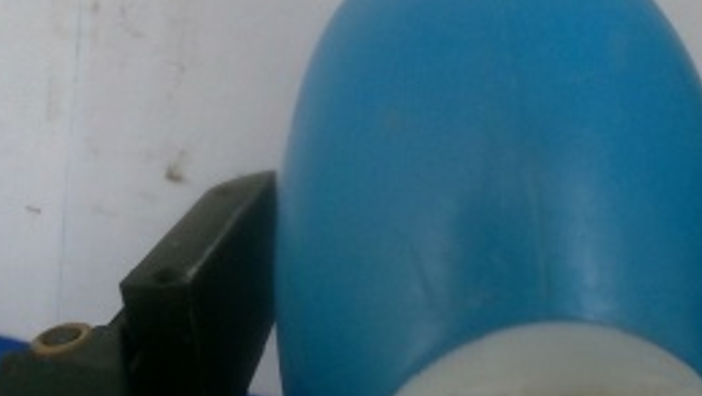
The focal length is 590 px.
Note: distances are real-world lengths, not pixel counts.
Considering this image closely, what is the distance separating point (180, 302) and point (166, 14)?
16.6 centimetres

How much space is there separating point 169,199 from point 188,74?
0.157 ft

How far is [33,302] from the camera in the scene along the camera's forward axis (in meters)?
0.249

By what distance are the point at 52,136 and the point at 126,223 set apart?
41mm

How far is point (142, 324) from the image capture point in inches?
2.93

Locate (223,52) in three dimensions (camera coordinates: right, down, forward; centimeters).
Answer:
(-4.5, -5.2, 21.4)

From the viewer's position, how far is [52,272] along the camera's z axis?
24.5cm

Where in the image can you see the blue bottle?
(513, 180)

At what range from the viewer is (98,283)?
244 mm

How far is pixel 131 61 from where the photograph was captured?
219 mm

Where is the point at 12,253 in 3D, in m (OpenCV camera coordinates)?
(-0.132, 0.022, 0.244)

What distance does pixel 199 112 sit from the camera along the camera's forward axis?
22.1 cm

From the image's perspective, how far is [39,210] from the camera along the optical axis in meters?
0.238

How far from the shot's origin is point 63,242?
24.1 cm
